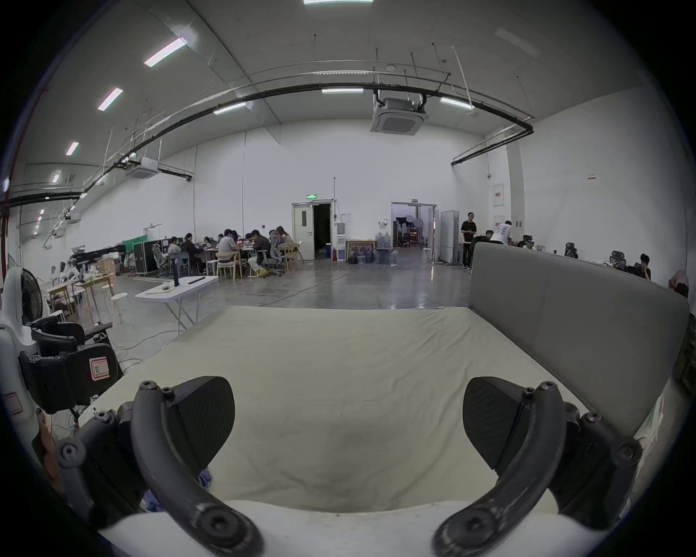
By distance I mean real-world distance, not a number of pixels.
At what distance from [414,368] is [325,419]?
1.450 feet

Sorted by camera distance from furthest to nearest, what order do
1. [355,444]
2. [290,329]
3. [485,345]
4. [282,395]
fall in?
[290,329]
[485,345]
[282,395]
[355,444]

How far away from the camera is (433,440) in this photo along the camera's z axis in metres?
0.455

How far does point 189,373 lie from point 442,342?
1259 mm

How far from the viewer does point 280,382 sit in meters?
0.729

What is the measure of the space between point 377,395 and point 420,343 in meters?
0.449

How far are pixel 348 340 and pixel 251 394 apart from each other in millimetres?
567

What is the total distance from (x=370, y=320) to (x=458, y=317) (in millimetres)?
611

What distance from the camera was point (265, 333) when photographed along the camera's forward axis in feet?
3.672

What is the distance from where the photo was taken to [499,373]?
0.682m

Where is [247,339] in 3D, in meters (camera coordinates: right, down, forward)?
(-0.561, 0.337, 1.027)

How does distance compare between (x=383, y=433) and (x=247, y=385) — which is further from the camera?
(x=247, y=385)

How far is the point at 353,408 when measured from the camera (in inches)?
24.15

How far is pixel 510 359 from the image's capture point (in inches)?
29.53

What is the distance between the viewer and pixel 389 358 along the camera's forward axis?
0.903m

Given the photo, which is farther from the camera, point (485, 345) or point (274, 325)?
point (274, 325)

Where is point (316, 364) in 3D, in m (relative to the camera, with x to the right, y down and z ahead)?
(-0.140, 0.379, 0.855)

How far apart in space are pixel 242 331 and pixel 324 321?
1.719 feet

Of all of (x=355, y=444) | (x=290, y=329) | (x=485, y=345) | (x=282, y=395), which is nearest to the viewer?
(x=355, y=444)

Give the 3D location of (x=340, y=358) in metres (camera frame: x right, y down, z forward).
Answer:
(-0.036, 0.367, 0.910)

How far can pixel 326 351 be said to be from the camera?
961mm

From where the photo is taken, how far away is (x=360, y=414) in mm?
585
